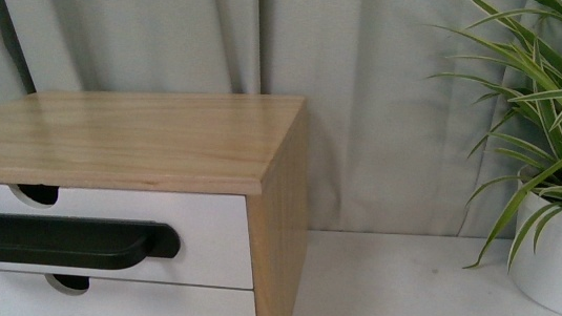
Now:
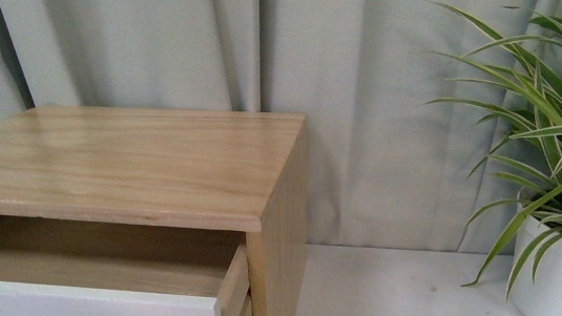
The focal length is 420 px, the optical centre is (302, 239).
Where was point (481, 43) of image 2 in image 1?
[480, 18]
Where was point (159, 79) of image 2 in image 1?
[159, 63]
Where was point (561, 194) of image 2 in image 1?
[561, 170]
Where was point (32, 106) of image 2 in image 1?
[33, 91]
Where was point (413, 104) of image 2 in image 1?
[412, 85]
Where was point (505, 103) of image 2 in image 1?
[504, 82]
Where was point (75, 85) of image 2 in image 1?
[76, 70]
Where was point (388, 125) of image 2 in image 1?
[387, 107]
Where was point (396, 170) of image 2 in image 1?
[396, 153]
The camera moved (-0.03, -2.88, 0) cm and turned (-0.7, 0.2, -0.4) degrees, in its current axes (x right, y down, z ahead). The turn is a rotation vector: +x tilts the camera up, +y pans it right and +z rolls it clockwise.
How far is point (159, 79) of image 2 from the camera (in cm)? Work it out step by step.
Match in image 1: (159, 63)
Lens distortion: small
Corrected for the turn = (159, 63) rotated by (0.7, -0.2, 0.4) degrees = (158, 56)
Shift in y = 56 - 79 = -23 px
Pixels from centre = 56 - 239 = -183 px
Depth = (focal length * move down - pixels from centre * move ahead) / shift = (420 * (-2.88) - (-183) * 0) / (-23) = (-1209.6 - 0) / (-23) = -1209.6 / (-23) = 52.6 cm
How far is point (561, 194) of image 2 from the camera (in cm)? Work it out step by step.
Match in image 1: (561, 170)
Lens distortion: small
Corrected for the turn = (561, 170) rotated by (0.7, -0.2, 0.4) degrees = (560, 167)
Shift in y = 167 - 194 = -27 px
Pixels from centre = 167 - 239 = -72 px
Depth = (focal length * move down - pixels from centre * move ahead) / shift = (420 * (-2.88) - (-72) * 0) / (-27) = (-1209.6 - 0) / (-27) = -1209.6 / (-27) = 44.8 cm
